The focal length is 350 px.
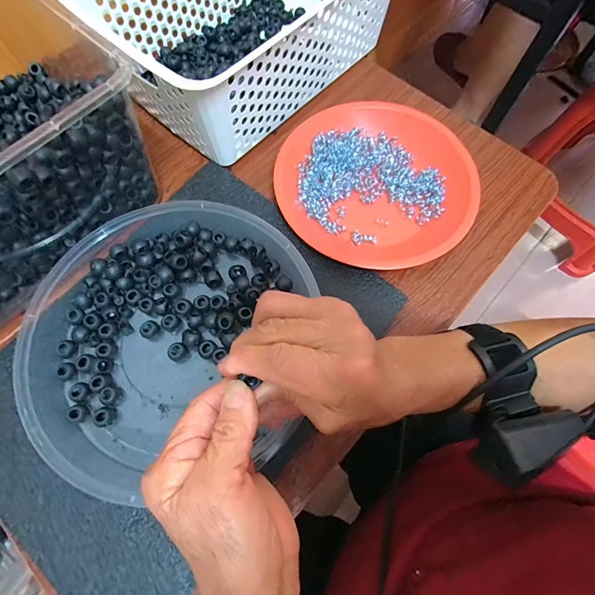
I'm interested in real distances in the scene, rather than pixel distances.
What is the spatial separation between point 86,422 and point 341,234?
0.277 metres

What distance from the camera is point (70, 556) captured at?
0.253 metres

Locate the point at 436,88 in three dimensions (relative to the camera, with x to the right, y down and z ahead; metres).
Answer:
(0.425, -0.642, 1.085)

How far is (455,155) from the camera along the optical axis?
0.362 metres

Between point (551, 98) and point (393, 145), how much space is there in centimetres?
108.2

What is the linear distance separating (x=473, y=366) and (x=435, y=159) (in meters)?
0.234

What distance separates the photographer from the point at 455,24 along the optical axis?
1214mm

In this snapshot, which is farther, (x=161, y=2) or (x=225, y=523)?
(x=161, y=2)

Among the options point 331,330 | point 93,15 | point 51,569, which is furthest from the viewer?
point 93,15

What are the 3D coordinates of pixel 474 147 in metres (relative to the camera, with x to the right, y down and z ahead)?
(0.195, -0.166, 0.392)

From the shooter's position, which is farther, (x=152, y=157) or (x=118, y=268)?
(x=152, y=157)

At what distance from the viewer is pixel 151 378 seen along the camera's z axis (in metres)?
0.298

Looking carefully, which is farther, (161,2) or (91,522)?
(161,2)

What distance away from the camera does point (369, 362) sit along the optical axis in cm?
18.0

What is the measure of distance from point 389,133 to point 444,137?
0.187ft

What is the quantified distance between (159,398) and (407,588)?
0.741 feet

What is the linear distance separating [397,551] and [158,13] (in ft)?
1.892

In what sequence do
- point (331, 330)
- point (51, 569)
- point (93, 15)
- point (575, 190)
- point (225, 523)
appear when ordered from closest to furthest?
point (225, 523) < point (331, 330) < point (51, 569) < point (93, 15) < point (575, 190)

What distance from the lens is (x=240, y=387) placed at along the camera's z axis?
20.0 cm

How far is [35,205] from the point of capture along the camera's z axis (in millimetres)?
261

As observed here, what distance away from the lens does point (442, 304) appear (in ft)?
1.104

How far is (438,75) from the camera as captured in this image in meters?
1.059

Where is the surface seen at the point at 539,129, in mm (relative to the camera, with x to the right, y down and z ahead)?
(796, -555, 1172)
